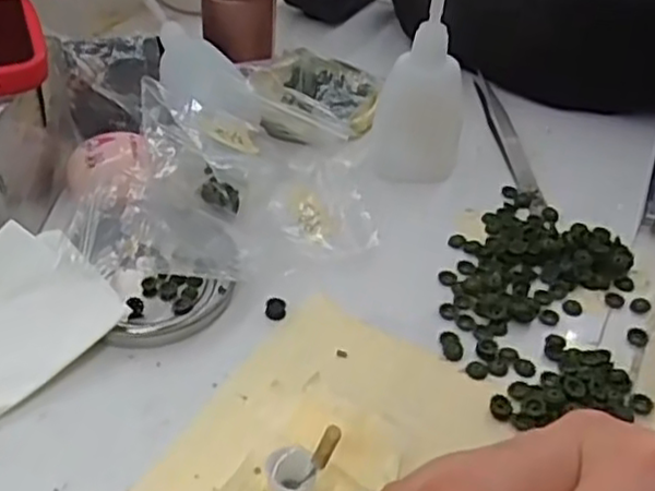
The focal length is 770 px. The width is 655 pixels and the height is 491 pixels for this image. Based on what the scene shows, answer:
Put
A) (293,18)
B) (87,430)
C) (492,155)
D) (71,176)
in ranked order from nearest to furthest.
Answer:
(87,430)
(71,176)
(492,155)
(293,18)

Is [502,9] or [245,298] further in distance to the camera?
[502,9]

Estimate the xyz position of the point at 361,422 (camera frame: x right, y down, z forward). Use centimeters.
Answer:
(1.1, 5.7, 25.2)

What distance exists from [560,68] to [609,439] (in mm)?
366

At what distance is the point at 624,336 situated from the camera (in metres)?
0.332

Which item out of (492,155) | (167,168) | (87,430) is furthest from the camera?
(492,155)

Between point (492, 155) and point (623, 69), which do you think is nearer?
point (492, 155)

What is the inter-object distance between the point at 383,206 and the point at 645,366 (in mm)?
131

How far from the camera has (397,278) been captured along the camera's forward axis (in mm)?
342

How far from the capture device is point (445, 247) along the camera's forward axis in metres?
0.363

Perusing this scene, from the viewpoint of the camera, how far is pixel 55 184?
36.9cm

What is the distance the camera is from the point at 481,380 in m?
0.310

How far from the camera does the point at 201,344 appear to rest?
314 mm

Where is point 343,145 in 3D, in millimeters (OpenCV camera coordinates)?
(8, -53, 403)

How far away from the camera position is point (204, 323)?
0.321 m

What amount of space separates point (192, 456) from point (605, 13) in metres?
0.335

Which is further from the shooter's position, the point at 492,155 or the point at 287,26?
the point at 287,26

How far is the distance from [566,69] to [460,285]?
22.0cm

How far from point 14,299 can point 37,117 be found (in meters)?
0.086

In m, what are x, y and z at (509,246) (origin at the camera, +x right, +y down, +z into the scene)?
(0.083, 0.000, 0.360)

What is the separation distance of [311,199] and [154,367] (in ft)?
0.393

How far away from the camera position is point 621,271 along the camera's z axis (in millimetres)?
353

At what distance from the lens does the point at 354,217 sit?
1.185 feet
